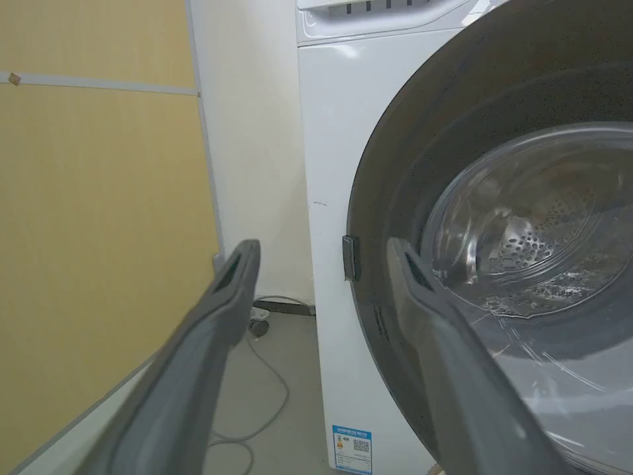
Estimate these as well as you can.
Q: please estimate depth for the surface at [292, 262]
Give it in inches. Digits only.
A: 43.1
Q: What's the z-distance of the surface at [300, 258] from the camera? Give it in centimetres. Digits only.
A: 107.8
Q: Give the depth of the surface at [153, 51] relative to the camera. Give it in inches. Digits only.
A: 31.4
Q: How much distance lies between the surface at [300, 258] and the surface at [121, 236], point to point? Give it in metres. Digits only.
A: 0.510
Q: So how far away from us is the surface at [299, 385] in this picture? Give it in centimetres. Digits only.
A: 85.8
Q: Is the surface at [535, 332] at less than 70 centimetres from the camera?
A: yes
